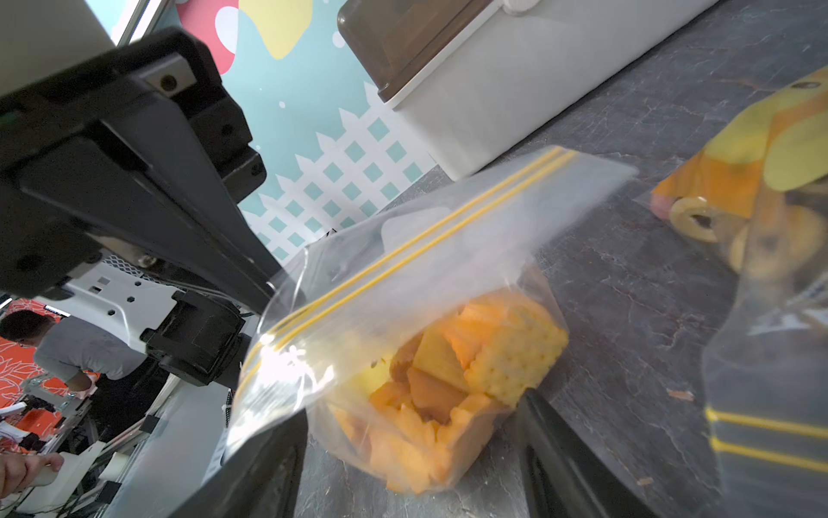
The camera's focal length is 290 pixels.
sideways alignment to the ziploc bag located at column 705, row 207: right: 0.149 m
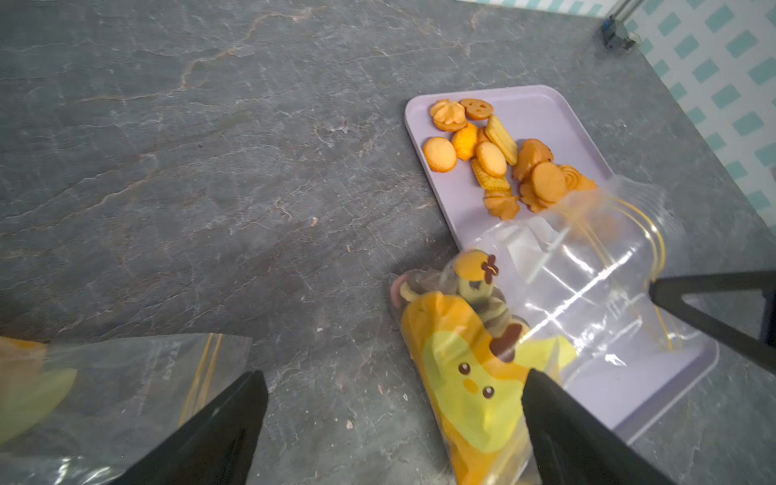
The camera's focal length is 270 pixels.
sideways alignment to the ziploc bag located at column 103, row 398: left: 0.184 m
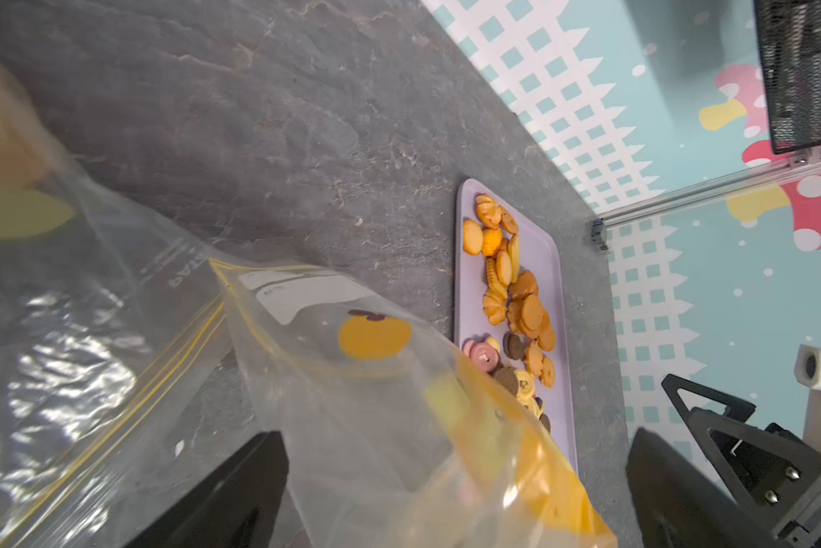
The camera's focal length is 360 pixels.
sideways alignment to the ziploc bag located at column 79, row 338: left: 0.182 m
